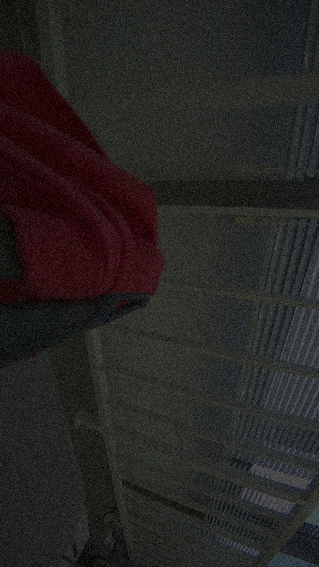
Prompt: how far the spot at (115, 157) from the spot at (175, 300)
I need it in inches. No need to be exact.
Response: My estimate is 22 inches.

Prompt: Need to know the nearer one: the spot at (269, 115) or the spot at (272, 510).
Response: Pretty sure it's the spot at (269, 115).

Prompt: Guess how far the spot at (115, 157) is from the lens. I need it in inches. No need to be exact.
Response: Around 30 inches.

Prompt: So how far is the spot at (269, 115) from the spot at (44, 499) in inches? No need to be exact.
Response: Around 41 inches, point to point.

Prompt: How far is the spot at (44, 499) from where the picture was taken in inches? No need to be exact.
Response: I'd say 17 inches.

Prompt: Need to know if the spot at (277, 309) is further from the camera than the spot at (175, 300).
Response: nope

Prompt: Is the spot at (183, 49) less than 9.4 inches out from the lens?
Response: nope

